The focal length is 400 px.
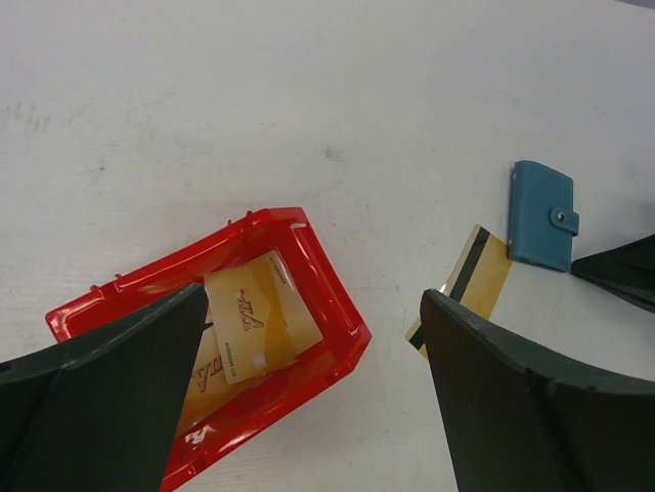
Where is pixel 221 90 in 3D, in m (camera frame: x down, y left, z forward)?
(-0.142, 0.092, 0.356)

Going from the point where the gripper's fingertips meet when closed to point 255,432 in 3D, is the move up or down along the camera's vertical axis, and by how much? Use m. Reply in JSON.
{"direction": "down", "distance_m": 0.089}

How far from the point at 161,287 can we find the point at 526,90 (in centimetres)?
44.4

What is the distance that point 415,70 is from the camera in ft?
1.380

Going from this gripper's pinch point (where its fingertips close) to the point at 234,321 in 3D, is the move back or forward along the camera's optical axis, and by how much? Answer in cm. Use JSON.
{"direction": "forward", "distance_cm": 15.9}

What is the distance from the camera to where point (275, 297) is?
32.8cm

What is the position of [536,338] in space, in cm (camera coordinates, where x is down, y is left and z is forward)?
(8.7, -20.9, 39.4)

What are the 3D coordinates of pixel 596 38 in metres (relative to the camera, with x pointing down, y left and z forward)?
(-0.273, -0.349, 0.513)

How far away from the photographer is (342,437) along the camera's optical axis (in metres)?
0.326

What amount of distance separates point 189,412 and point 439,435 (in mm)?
211

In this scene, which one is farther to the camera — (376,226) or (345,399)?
(376,226)

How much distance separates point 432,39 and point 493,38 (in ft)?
0.276

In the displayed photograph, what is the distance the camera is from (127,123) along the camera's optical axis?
32.7cm

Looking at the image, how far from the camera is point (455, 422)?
11.0 centimetres

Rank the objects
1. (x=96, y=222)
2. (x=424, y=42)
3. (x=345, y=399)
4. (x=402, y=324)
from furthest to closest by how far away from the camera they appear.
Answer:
(x=424, y=42), (x=402, y=324), (x=345, y=399), (x=96, y=222)

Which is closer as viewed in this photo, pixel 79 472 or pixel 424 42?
pixel 79 472

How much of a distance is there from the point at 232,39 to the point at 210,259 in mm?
222

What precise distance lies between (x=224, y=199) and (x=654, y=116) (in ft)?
1.820

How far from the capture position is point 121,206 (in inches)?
12.34

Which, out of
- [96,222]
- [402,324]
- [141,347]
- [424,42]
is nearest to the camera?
[141,347]

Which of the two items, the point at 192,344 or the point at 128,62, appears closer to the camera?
the point at 192,344

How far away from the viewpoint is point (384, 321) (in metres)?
0.356

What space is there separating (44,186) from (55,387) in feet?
0.964

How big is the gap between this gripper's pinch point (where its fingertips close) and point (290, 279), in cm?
18.9

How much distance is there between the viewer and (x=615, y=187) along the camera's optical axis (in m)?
0.469

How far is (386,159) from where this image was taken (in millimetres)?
389

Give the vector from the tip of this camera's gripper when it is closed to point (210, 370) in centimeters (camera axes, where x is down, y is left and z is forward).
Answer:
(7.2, 8.1, 15.0)
